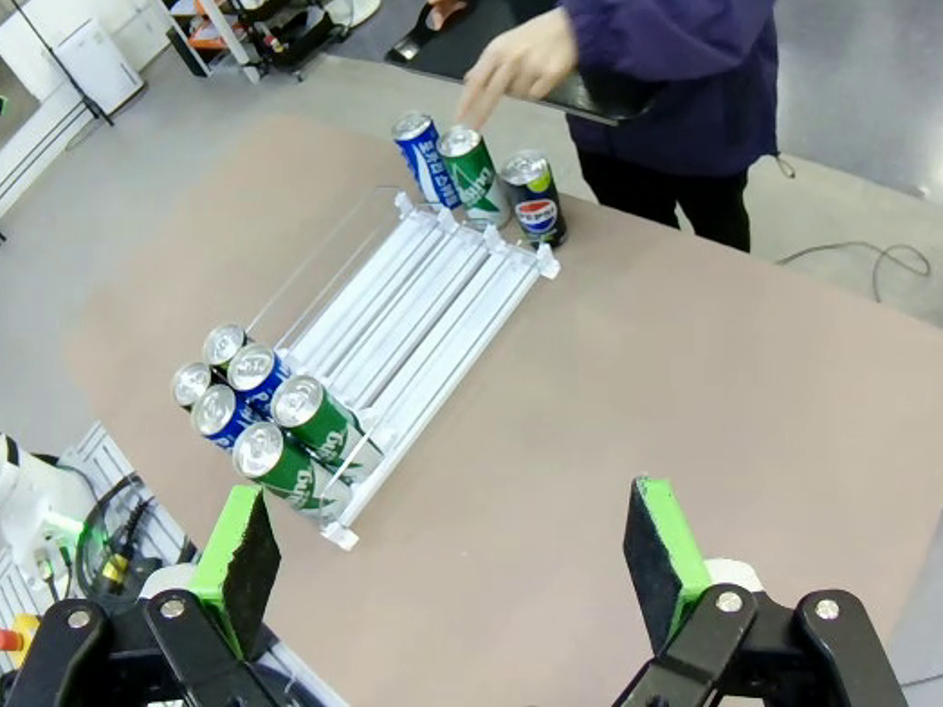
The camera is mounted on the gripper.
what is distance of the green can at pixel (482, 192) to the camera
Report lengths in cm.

74.5

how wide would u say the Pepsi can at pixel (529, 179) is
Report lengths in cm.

4.6

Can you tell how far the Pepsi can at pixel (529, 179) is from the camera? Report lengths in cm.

66.9

